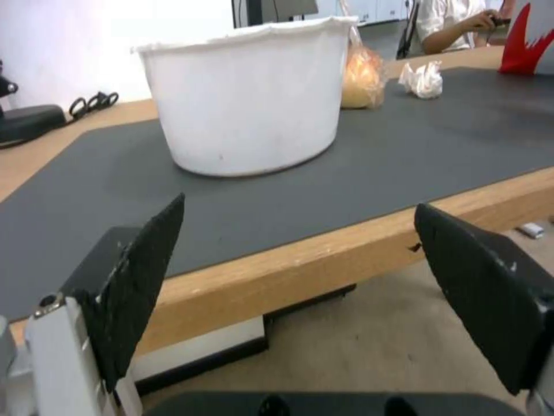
The bowl @ (248, 97) sits 8.5 in from the camera.
Looking through the camera, the spot at pixel (45, 320) is about 2.6 in away.
From the look of it, the spot at pixel (141, 162) is 12.2 in from the camera.
Of the spot at pixel (227, 155) and the spot at pixel (347, 99), nearest the camera position is the spot at pixel (227, 155).
From the lens, the spot at pixel (103, 326) is about 2.8 in away.
The spot at pixel (67, 164) is at a depth of 12.9 in.
From the look of it, the spot at pixel (412, 341) is 41.9 in from the camera.
